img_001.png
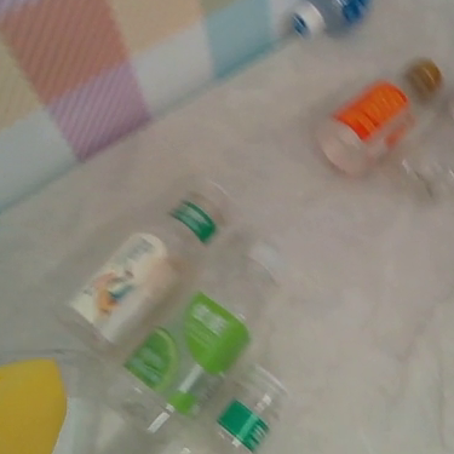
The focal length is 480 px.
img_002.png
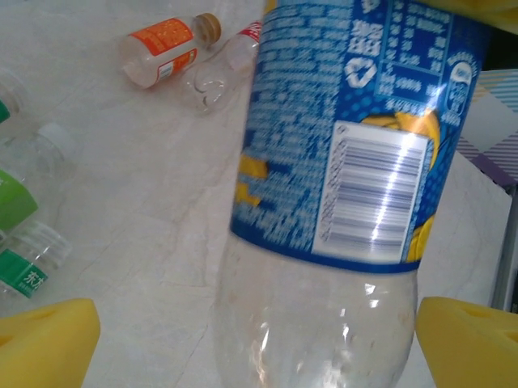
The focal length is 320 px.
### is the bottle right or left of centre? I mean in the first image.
Right

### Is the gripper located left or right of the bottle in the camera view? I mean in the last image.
Right

